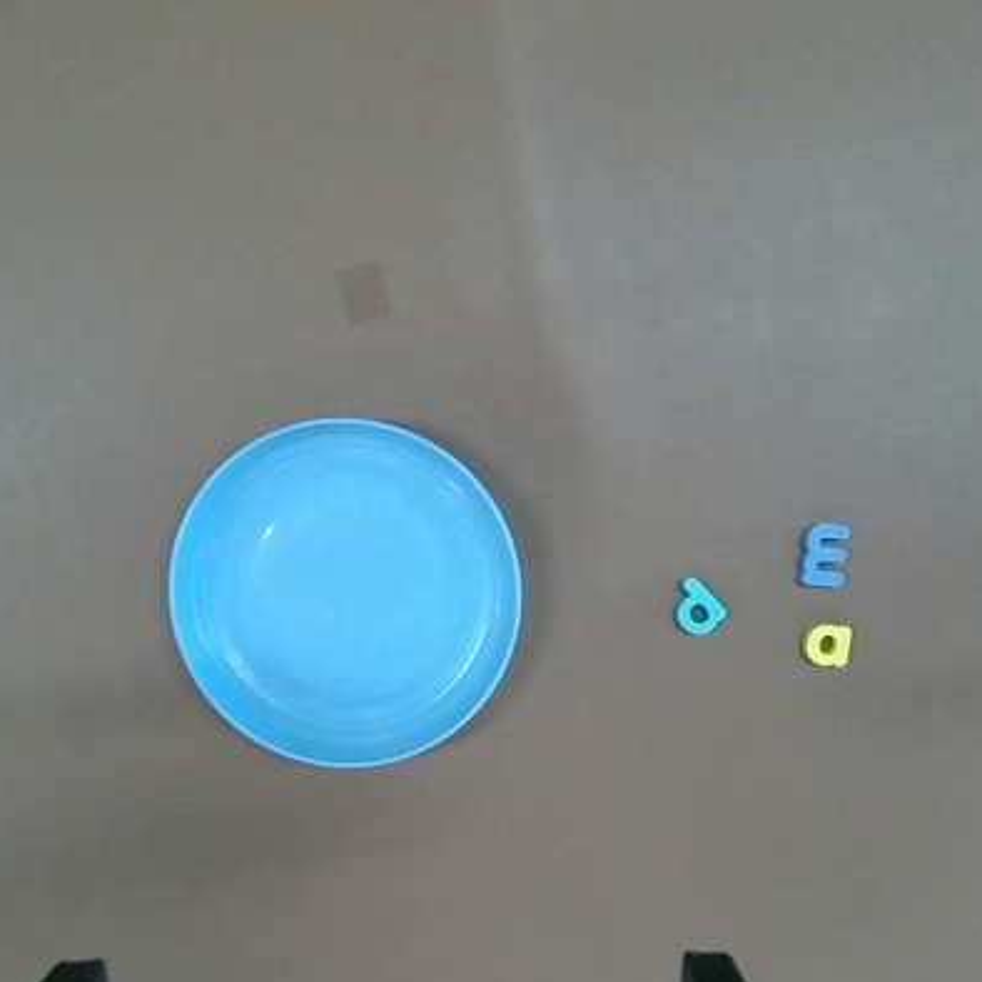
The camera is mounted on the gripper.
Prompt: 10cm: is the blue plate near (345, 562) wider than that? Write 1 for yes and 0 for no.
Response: 1

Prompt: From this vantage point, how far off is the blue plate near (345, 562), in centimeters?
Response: 55.7cm

